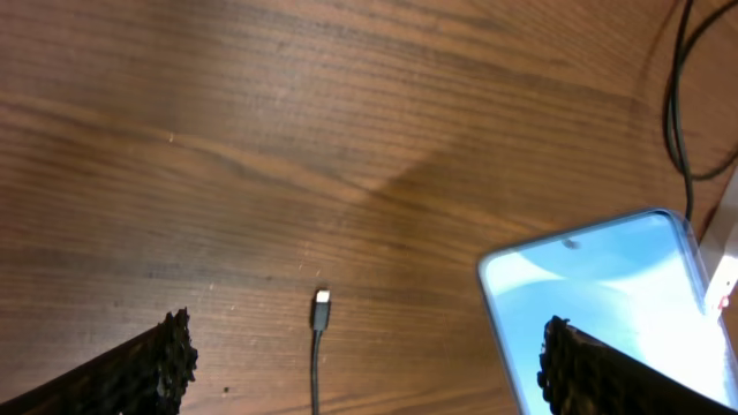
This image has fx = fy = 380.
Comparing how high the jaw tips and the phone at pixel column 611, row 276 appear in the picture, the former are lower.
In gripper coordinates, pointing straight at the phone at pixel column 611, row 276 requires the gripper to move down.
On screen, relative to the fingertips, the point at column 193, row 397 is lower.
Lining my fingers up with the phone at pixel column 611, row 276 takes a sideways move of 9.3 in to the right.
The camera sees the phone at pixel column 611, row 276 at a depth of 14.3 in.
